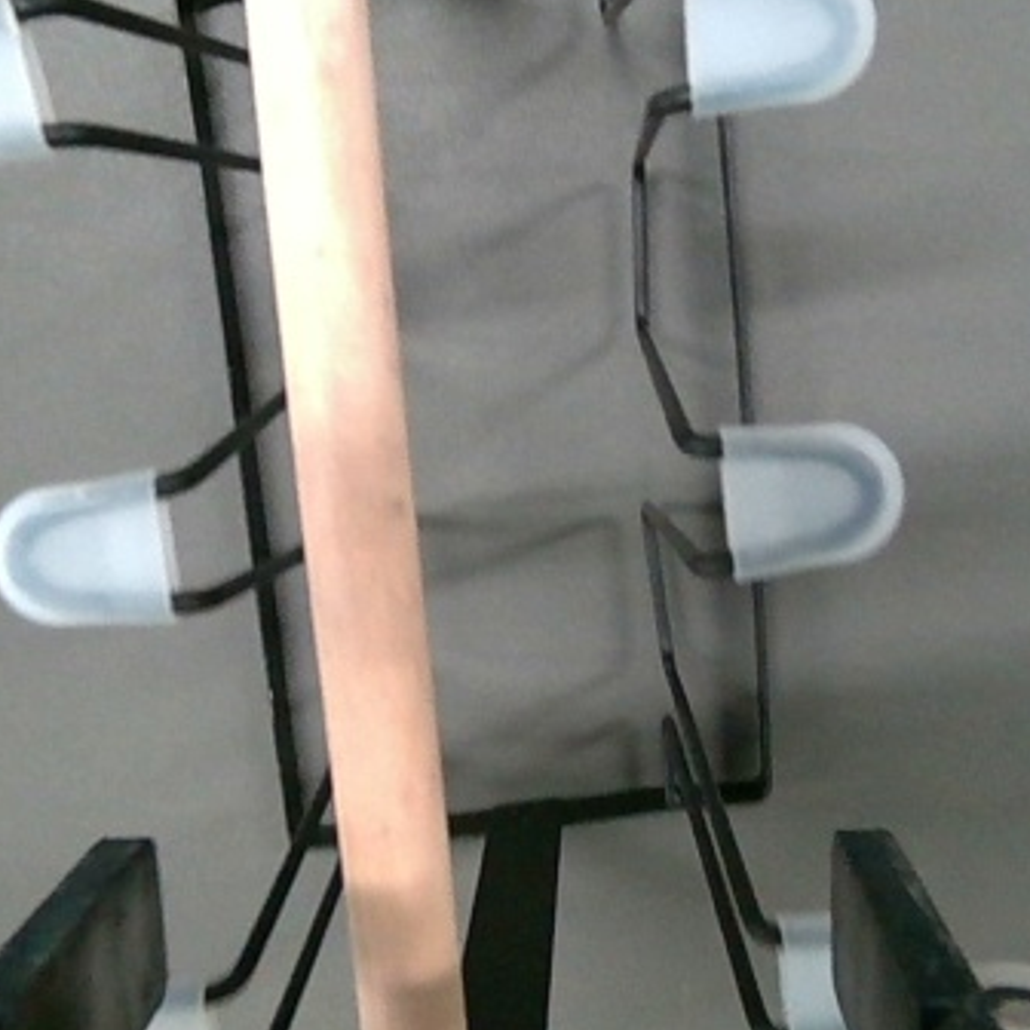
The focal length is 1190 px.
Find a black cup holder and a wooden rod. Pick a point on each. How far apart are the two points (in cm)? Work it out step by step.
Black cup holder: at (476, 390), depth ≈ 30.9 cm
Wooden rod: at (354, 485), depth ≈ 13.8 cm
Gap in the image plane ≈ 2.2 cm
Depth gap = 30.9 - 13.8 = 17.1 cm
Distance = √(gap in the image plane² + depth gap²) = √(2.2² + 17.1²) = 17.2 cm
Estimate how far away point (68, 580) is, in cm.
15.9
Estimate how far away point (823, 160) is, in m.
0.30
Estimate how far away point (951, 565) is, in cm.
31.5
